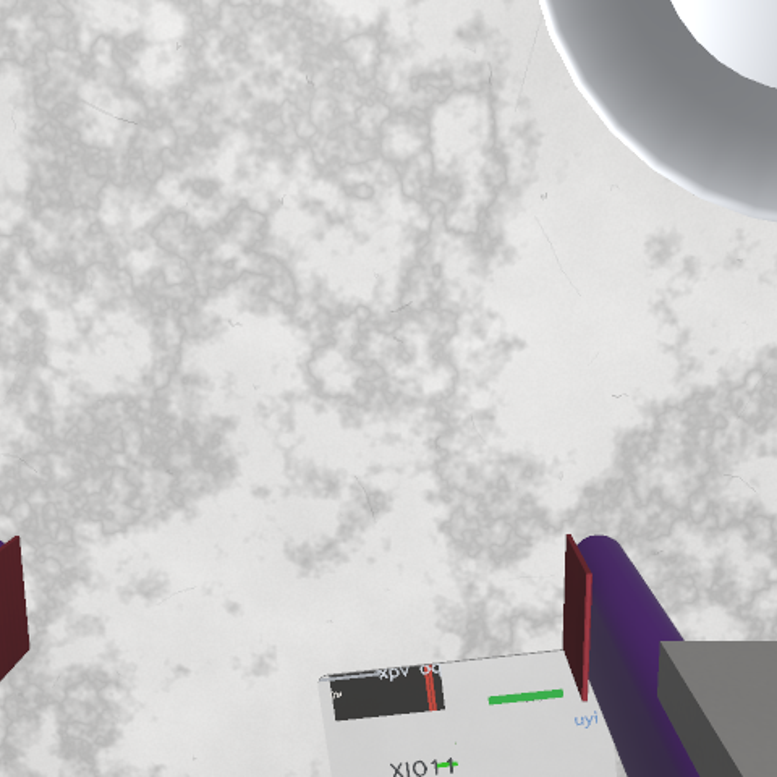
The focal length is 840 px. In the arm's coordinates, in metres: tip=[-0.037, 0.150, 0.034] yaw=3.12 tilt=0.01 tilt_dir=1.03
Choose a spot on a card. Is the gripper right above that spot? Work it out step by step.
Card: at (465, 721)
Spot straight below the gripper: (333, 472)
Error right in the picture ≈ 0.039 m
Error up in the picture ≈ -0.076 m
Picture right, in the arm's axes = (cos(yaw), sin(yaw)) = (cos(3.12), sin(3.12)) = (-1.000, 0.022)
Picture up, in the arm's axes = (-sin(yaw), cos(yaw)) = (-0.022, -1.000)
Move = error right · picture right + error up · picture up = 0.039 · (-1.000, 0.022) + (-0.076) · (-0.022, -1.000) = (-0.037, 0.077) m
Target = tip + move = (-0.037, 0.150) + (-0.037, 0.077) = (-0.074, 0.227) m
Length of the move = √((-0.037)² + 0.077²) = 0.085 m
Lined up (within 0.02 m)? 0.085 ≥ 0.02, so no
